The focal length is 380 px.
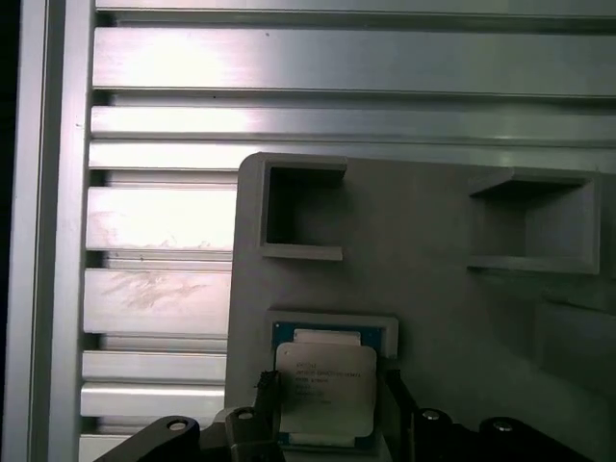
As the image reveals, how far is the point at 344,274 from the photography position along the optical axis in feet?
0.580

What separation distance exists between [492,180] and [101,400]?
205 millimetres

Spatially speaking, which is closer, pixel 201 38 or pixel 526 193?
pixel 526 193

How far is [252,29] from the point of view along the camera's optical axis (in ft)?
0.613

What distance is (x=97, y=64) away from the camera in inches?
7.36

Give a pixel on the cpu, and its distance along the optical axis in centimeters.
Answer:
(326, 391), 15.9 centimeters

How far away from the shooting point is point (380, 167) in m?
0.178

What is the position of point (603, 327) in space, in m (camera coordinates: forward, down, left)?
(0.138, 0.034, -0.109)

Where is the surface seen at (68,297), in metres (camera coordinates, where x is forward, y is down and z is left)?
(0.183, 0.031, 0.115)

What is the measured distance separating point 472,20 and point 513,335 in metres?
0.153

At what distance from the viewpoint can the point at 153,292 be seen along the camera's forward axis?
18.4cm

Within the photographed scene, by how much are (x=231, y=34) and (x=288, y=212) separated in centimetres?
9.3

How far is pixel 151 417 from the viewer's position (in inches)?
7.15

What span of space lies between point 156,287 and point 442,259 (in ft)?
0.446

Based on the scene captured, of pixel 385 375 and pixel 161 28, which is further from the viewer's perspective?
pixel 161 28

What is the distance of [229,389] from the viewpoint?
174 mm

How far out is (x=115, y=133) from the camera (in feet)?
0.613
